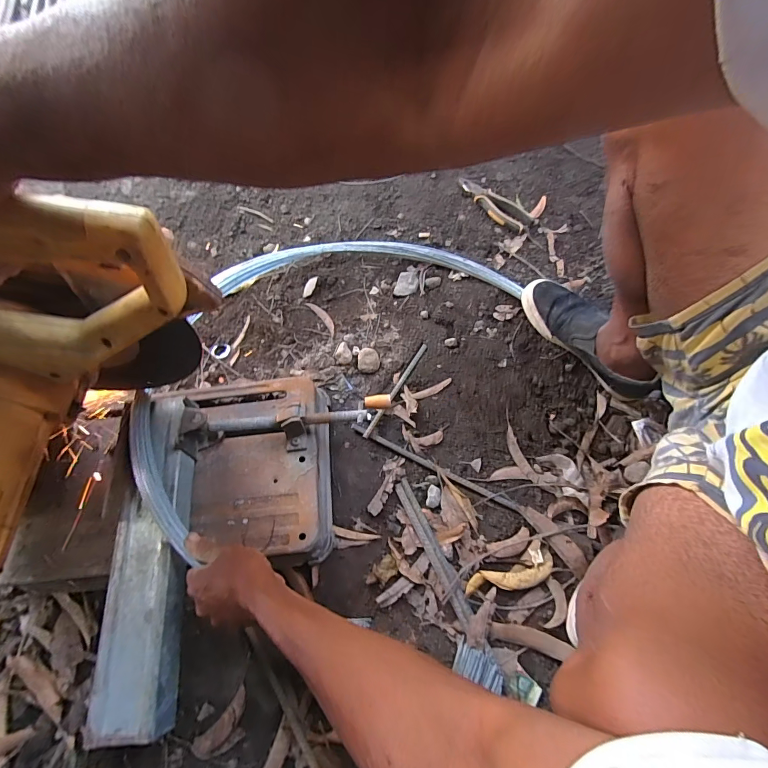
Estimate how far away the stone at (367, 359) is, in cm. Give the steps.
Edge pixels: (368, 347), (368, 374)
Physical size ≈ 4.9 cm
Size in the image = 374 - 347 = 27 px
Focal length ≈ 380 px
Distance = focal length · physical size / size in the image = 380 · 4.9 / 27 = 69.0 cm
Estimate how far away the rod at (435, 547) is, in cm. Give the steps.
Edge pixels: (400, 479), (471, 622)
Physical size ≈ 24.2 cm
Size in the image = √((471 - 400)² + (622 - 479)²) = 160 px
Distance = focal length · physical size / size in the image = 380 · 24.2 / 160 = 57.5 cm
